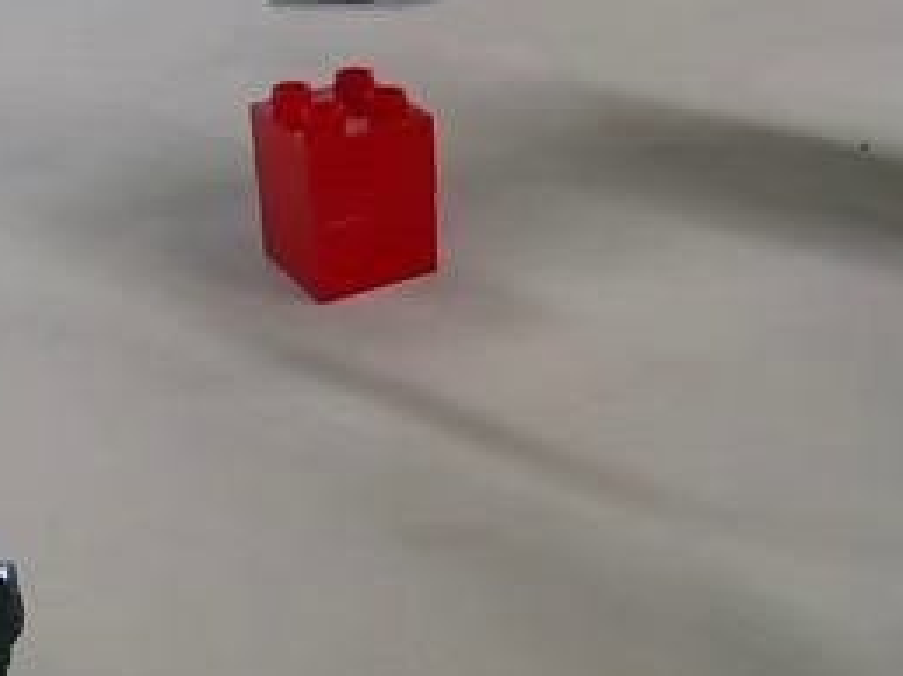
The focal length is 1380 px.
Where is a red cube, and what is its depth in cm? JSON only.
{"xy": [344, 183], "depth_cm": 29.1}
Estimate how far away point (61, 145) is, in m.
0.386
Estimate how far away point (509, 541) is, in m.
0.228
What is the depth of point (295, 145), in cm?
28.8
